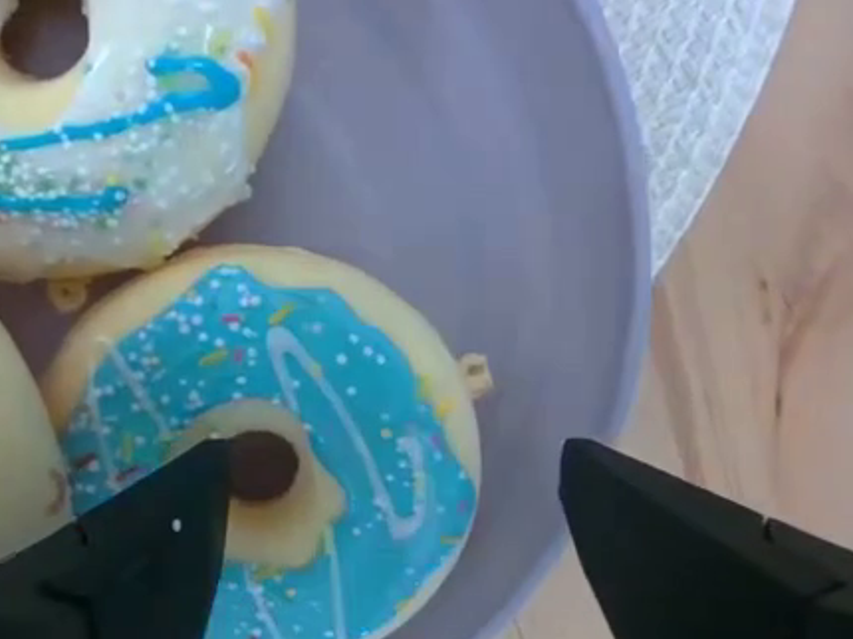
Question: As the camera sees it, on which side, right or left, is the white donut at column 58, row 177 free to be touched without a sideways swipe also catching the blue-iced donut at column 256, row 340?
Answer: left

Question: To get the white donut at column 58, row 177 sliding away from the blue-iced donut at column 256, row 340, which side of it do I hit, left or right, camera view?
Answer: right

